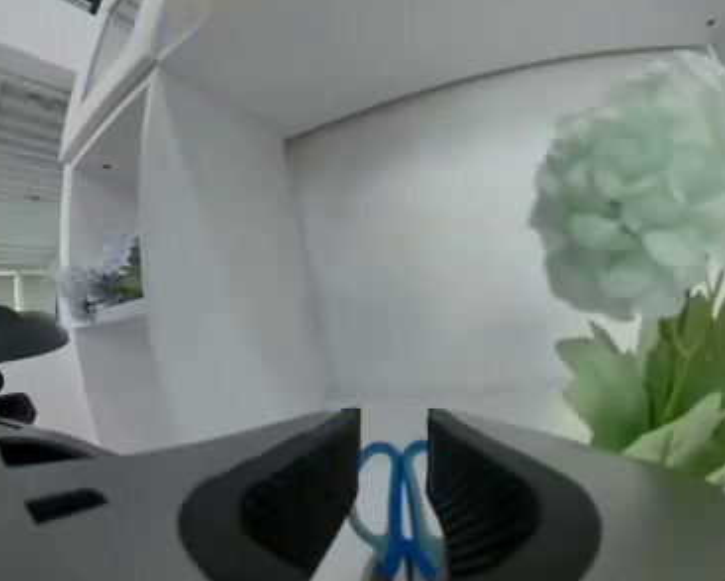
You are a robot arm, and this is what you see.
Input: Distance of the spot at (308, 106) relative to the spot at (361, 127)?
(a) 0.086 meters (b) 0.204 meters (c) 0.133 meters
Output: (a)
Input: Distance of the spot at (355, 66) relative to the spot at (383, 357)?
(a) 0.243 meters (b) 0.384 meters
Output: (b)
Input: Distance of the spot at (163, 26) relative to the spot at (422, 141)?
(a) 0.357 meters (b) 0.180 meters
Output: (a)
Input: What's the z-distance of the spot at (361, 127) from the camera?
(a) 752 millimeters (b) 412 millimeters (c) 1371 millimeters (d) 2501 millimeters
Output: (b)
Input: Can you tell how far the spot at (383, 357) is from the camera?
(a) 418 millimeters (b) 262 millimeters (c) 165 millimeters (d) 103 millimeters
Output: (a)
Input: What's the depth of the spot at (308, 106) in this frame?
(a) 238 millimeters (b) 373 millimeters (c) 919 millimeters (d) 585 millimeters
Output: (b)
